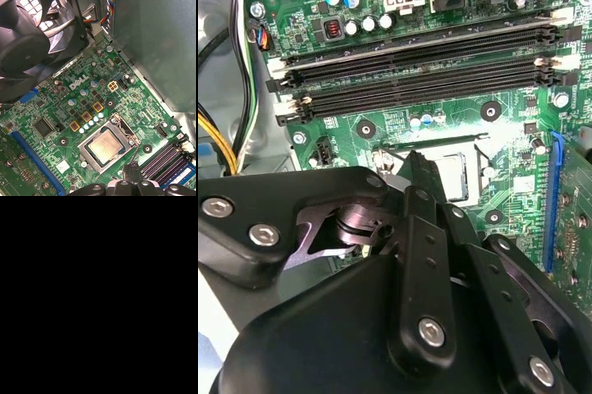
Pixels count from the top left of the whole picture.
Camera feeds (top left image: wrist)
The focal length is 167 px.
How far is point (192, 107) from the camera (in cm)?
16.3
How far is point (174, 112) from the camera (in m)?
0.228
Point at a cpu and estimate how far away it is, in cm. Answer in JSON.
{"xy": [105, 146], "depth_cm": 20.3}
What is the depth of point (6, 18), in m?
0.085
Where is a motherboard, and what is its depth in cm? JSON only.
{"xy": [70, 126], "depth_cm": 19.9}
